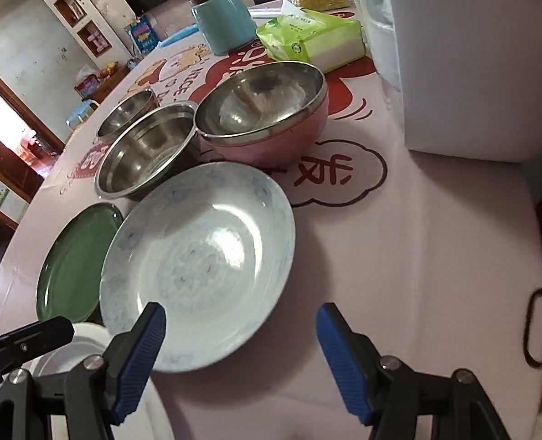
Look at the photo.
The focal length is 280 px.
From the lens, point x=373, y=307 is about 0.167 meters away.
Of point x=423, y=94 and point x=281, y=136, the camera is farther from point x=281, y=136.
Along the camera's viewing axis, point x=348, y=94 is 0.294 meters out.
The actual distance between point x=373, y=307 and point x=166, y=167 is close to 0.213 meters.
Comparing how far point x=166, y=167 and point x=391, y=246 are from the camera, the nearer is point x=391, y=246.
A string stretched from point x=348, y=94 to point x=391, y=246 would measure 0.197 meters.
